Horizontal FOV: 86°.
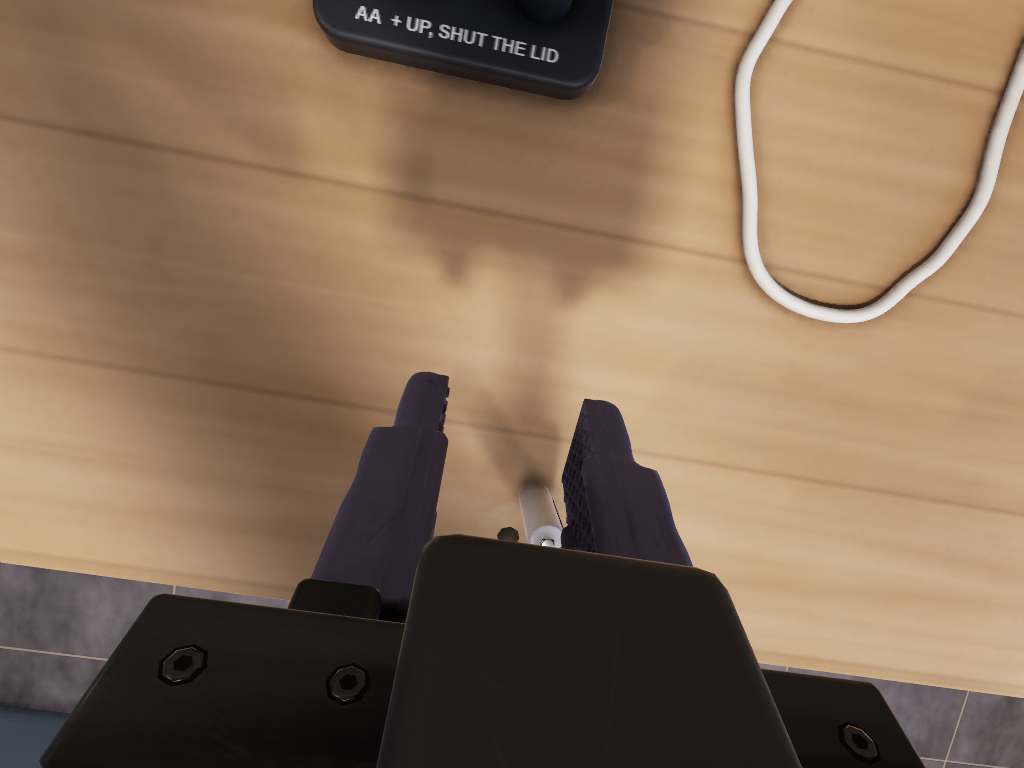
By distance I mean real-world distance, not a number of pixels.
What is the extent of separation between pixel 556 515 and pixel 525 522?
1.2 centimetres

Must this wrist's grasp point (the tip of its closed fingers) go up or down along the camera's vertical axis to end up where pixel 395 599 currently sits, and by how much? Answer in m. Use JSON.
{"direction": "down", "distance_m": 0.020}

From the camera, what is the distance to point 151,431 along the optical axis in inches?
9.35

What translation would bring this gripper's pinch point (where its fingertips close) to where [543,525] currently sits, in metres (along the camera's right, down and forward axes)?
(0.013, 0.039, 0.045)

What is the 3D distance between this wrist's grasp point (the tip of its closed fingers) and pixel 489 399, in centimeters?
8.7

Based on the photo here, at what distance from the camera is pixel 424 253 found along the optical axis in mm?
233

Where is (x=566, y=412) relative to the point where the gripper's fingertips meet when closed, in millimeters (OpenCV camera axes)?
(25, 0, 89)

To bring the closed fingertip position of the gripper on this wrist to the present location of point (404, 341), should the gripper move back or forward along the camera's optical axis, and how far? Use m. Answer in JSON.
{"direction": "forward", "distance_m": 0.080}

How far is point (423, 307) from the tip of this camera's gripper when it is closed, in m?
0.098

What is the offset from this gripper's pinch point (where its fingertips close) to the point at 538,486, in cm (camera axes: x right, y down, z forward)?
(1.3, 3.3, 8.6)

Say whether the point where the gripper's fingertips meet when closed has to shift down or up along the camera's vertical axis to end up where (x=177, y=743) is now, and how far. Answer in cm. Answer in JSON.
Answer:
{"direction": "down", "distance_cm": 2.2}

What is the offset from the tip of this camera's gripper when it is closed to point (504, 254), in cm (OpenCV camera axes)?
(-0.2, -6.7, 7.7)

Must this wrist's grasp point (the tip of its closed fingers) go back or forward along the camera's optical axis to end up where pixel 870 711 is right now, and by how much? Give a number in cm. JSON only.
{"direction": "back", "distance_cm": 8.7}

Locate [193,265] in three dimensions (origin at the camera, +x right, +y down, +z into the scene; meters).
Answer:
(-0.131, -0.049, 0.228)

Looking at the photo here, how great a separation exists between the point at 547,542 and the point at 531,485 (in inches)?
1.80

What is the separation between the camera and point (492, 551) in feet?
0.175

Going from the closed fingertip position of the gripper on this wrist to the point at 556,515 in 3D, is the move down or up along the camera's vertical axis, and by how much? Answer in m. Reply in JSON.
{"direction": "down", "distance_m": 0.039}

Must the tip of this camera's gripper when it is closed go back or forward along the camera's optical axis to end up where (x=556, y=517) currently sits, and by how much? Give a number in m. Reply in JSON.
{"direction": "forward", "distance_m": 0.056}

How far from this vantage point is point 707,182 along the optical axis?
23.5 cm
